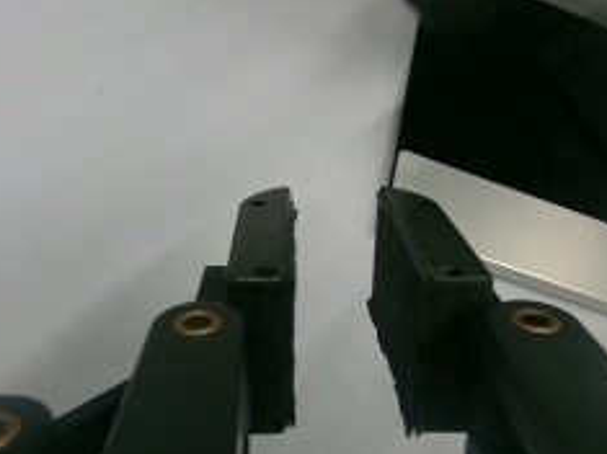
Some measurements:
Is it the case that the panel at (579, 119) is closer to the camera than point (107, 207)? Answer: no
please estimate depth for point (347, 233)
No need to be exact. Answer: 16 cm
From point (81, 447), how far is the panel at (579, 119)? No need to be exact. Answer: 21 cm
What's the z-distance of point (81, 447) from the camera? No need to be exact. Answer: 6 cm
What's the camera's distance to point (176, 192)? No need to be exact. Answer: 15 cm
What's the range from the camera to point (574, 341)? No need to be exact. Answer: 7 cm
What is the depth value of point (600, 130)? No need to be exact. Answer: 21 cm
How far does the camera sit from point (424, 1)? No need to be exact. Answer: 16 cm
